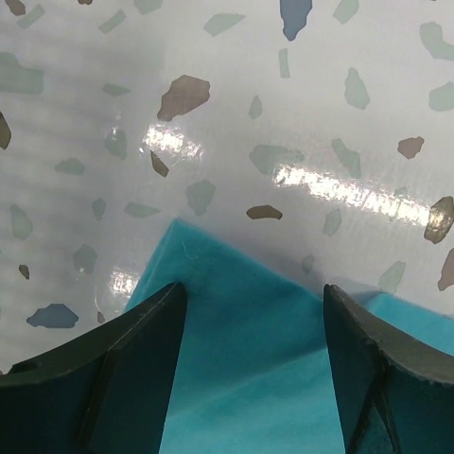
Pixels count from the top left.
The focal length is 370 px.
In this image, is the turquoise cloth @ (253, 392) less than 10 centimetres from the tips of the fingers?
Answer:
Yes.
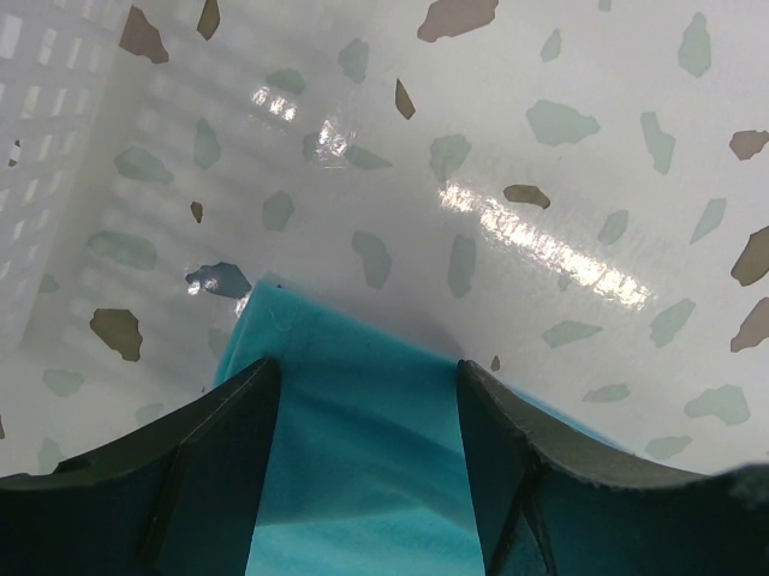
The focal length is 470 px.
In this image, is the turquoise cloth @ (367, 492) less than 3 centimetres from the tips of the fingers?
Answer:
No.
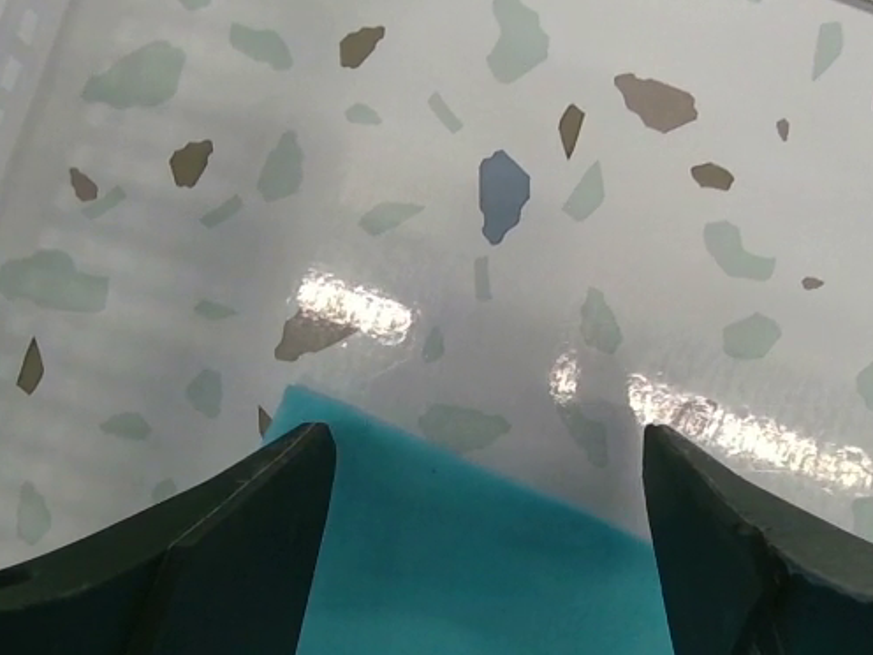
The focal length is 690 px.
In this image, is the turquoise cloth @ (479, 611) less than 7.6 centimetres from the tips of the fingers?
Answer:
Yes.
